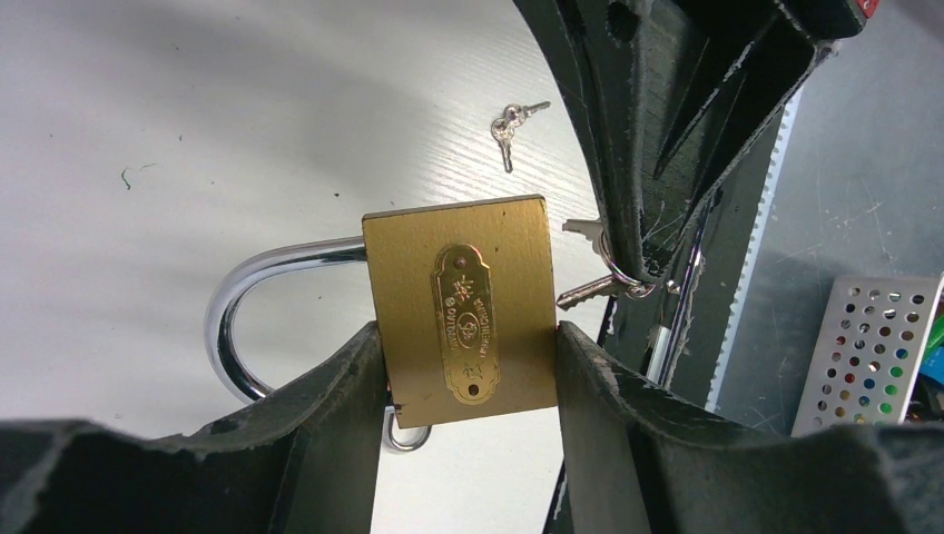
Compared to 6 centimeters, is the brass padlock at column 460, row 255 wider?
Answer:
No
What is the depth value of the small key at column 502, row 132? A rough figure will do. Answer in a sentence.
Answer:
The small key at column 502, row 132 sits about 31 centimeters away.
